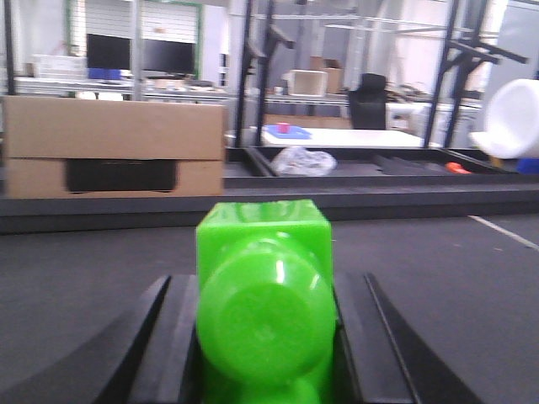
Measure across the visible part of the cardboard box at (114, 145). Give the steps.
Physical span ≈ 21.0 cm
Opposite edges: (114, 101), (114, 197)
Span in pixels = 197 - 101 = 96 px
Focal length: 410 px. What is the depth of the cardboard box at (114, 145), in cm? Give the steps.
Distance from the camera = focal length * physical span / span in pixels = 410 * 21.0 / 96 = 89.7 cm
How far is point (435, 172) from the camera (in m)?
1.84
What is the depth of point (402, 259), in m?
0.89
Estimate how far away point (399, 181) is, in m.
1.35
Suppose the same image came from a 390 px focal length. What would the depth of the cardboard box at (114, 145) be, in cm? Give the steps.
Distance from the camera = focal length * physical span / span in pixels = 390 * 21.0 / 96 = 85.3 cm
